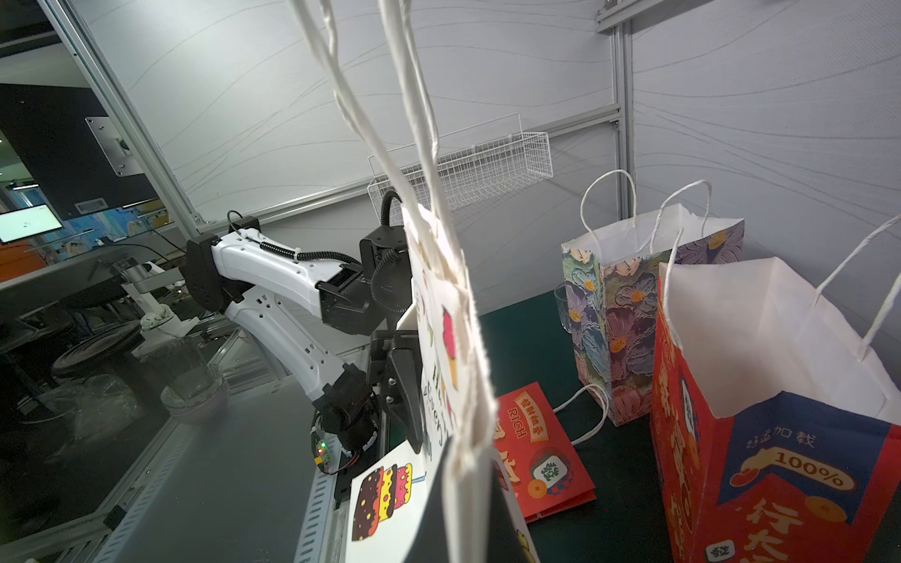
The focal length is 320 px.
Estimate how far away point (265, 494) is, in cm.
55.1
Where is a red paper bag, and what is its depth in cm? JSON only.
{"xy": [552, 483], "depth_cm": 44.3}
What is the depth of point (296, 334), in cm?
50.3
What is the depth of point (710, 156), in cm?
61.7
